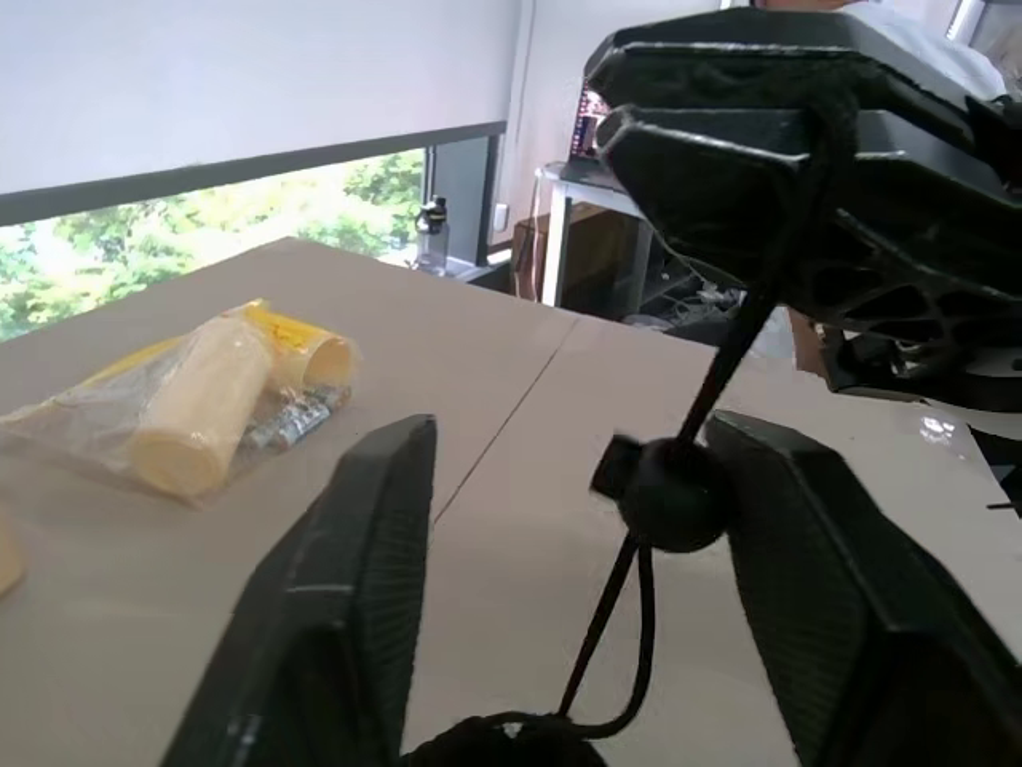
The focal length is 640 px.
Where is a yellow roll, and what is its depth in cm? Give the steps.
Position in the image: (194, 422)
Edges: (161, 385), (245, 424)
Size in the image = sqrt((245 - 161)**2 + (424 - 385)**2) = 93 px
Actual size ~ 5.3 cm
Distance = focal length * actual size / size in the image = 640 * 5.3 / 93 = 36.5 cm
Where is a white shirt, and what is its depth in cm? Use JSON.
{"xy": [917, 40], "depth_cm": 7.9}
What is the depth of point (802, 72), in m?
0.068
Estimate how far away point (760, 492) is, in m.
0.081
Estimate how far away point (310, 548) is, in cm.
6.4
